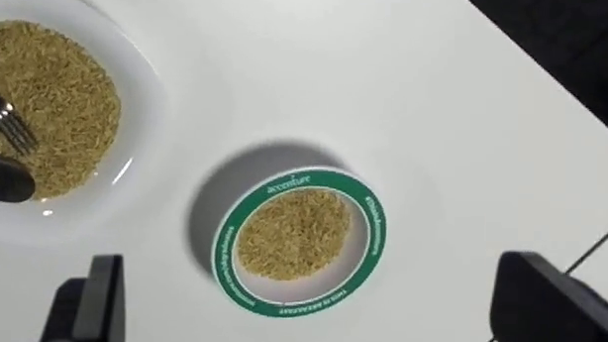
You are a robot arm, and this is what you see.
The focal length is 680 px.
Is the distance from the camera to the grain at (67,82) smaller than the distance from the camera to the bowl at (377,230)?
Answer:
Yes
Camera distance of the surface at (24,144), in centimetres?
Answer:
It's roughly 52.8 centimetres from the lens.
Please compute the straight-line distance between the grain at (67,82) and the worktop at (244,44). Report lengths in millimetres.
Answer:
148 millimetres
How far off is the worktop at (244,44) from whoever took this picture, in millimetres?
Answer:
The depth is 564 millimetres.
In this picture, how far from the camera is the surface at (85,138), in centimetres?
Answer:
The depth is 54.2 centimetres.
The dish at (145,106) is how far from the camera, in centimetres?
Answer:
The camera is 53.7 centimetres from the dish at (145,106).
